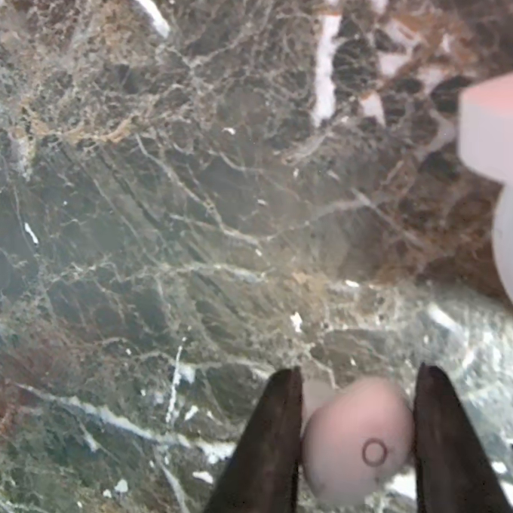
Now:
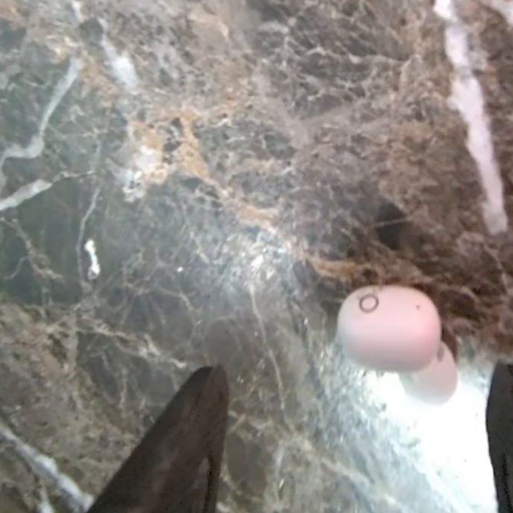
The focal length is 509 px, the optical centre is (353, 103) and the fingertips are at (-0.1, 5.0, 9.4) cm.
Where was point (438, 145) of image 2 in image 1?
[119, 8]
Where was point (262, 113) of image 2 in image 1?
[50, 67]
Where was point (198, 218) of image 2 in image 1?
[57, 161]
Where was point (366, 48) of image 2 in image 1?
out of view
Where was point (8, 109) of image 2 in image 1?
out of view
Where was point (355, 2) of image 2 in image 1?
out of view
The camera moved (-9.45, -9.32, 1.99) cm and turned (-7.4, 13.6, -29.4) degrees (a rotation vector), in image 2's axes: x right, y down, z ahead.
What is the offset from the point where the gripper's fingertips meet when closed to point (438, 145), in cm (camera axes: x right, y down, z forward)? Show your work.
Match in image 1: (119, 8)
Lens distortion: small
Corrected for the turn = (119, 8) rotated by (7.4, -13.6, 29.4) degrees = (56, -238)
Shift in y = -238 − 145 = -383 px
Pixels from centre = -238 − 103 = -341 px
Depth = (focal length × move down − pixels from centre × move ahead) / shift = (509 × (-9.32) − (-341) × 1.99) / (-383) = (-4743.88 − (-678.59)) / (-383) = -4065.29 / (-383) = 10.6 cm
Right of the camera = (x − centre x) × depth / focal length = (438 − 353) × 10.6 / 509 = 1.8 cm
Down from the camera = (y − centre y) × depth / focal length = (145 − 103) × 10.6 / 509 = 0.9 cm
Offset = (right, down, depth) − fingertips = (1.8, 0.9, 10.6) − (-0.1, 5.0, 9.4) = (1.9, -4.1, 1.2) cm
Between the fingers? no
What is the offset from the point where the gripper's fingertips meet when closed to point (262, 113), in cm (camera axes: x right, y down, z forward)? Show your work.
Match in image 1: (50, 67)
Lens distortion: small
Corrected for the turn = (50, 67) rotated by (7.4, -13.6, 29.4) degrees = (-63, -226)
Shift in y = -226 − 113 = -339 px
Pixels from centre = -226 − 103 = -329 px
Depth = (focal length × move down − pixels from centre × move ahead) / shift = (509 × (-9.32) − (-329) × 1.99) / (-339) = (-4743.88 − (-654.71)) / (-339) = -4089.17 / (-339) = 12.1 cm
Right of the camera = (x − centre x) × depth / focal length = (262 − 353) × 12.1 / 509 = -2.2 cm
Down from the camera = (y − centre y) × depth / focal length = (113 − 103) × 12.1 / 509 = 0.2 cm
Offset = (right, down, depth) − fingertips = (-2.2, 0.2, 12.1) − (-0.1, 5.0, 9.4) = (-2.1, -4.8, 2.7) cm
Between the fingers? no
